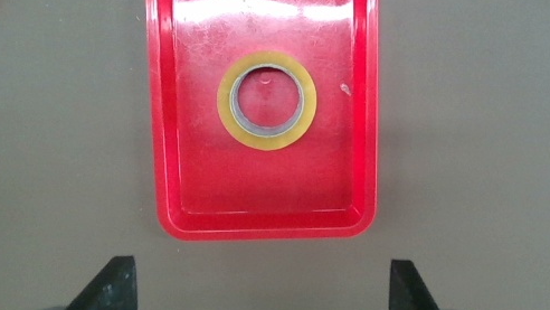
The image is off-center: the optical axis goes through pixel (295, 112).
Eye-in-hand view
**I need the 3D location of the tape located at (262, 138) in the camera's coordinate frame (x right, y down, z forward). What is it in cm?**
(-3.8, 2.9, 48.7)

